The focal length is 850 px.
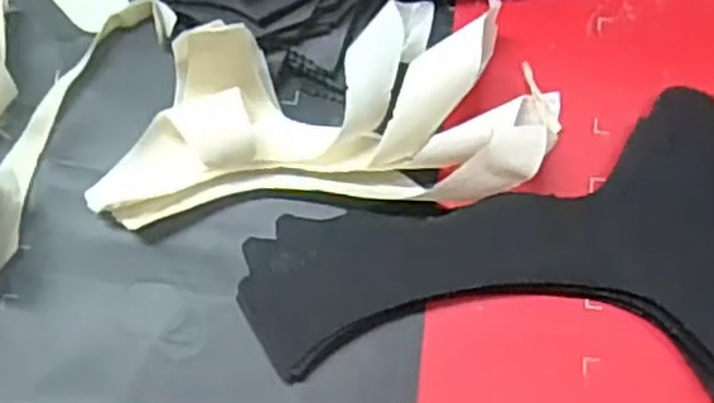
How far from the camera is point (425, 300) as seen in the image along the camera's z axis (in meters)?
0.311

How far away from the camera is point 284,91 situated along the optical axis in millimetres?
345

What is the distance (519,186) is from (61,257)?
178mm

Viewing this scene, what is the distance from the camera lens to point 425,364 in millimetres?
308

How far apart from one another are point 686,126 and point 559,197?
0.186 ft

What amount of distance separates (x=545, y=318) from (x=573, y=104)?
87 mm

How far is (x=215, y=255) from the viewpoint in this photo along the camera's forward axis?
323 mm

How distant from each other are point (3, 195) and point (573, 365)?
219 millimetres

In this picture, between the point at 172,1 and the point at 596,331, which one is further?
the point at 172,1

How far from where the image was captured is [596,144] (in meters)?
0.334

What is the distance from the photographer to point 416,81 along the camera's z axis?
318 millimetres

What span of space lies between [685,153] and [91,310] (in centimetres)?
23.4

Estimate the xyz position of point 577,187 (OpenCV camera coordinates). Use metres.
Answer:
(0.084, -0.005, 0.327)

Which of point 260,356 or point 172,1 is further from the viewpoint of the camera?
point 172,1

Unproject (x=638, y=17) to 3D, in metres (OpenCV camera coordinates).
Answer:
(0.116, -0.075, 0.356)

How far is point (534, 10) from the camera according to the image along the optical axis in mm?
356

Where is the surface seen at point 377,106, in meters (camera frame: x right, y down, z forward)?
(0.008, -0.035, 0.323)

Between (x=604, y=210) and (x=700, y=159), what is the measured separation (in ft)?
0.137

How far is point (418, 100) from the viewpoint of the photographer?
1.035 feet

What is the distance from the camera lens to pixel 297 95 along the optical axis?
1.131 ft

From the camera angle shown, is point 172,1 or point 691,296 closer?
point 691,296
